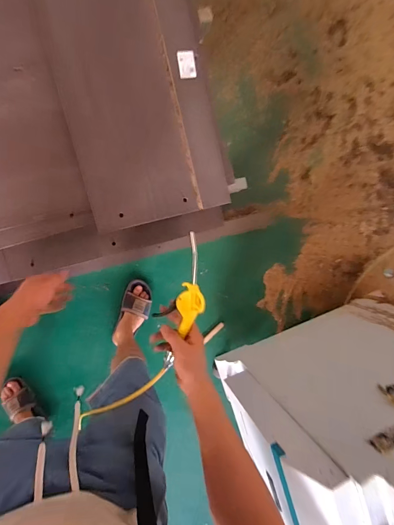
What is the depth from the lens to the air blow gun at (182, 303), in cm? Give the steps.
Edges: (192, 231), (163, 368)
True size across the line of sight ≈ 26.6 cm
Size in the image = √((192 − 163)² + (368 − 231)²) = 140 px
Focal length ≈ 310 px
Distance from the camera = focal length × true size / size in the image = 310 × 26.6 / 140 = 58.9 cm
